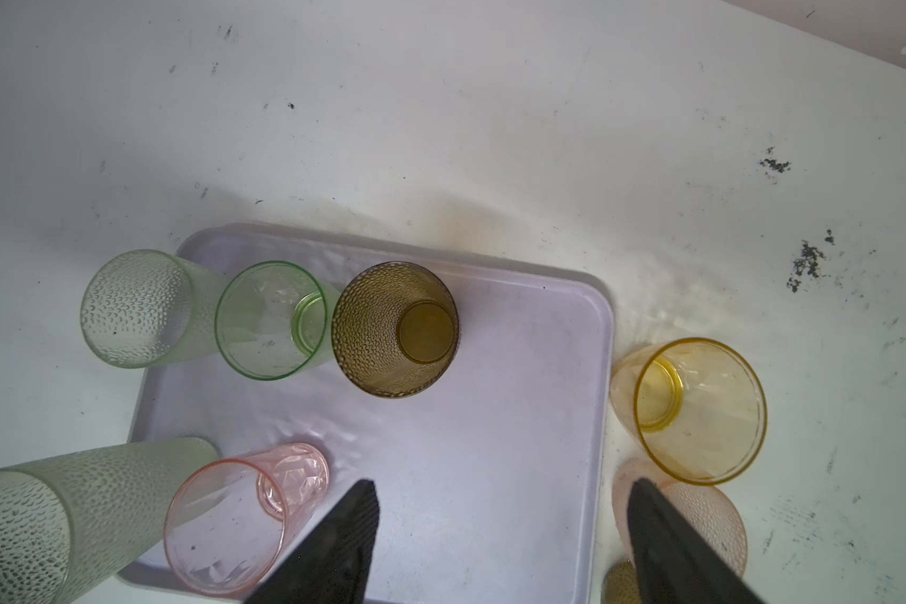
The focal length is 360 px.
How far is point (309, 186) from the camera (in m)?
0.329
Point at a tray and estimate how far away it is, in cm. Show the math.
Pixel: (479, 455)
Opposite edges: (139, 398), (601, 456)
Size in the image = sqrt((601 - 139)**2 + (456 - 398)**2) = 466 px
Actual size ~ 39.3 cm
Distance from the camera = focal length * actual size / size in the image = 360 * 39.3 / 466 = 30.4 cm
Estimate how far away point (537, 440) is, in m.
0.301
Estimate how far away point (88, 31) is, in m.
0.345
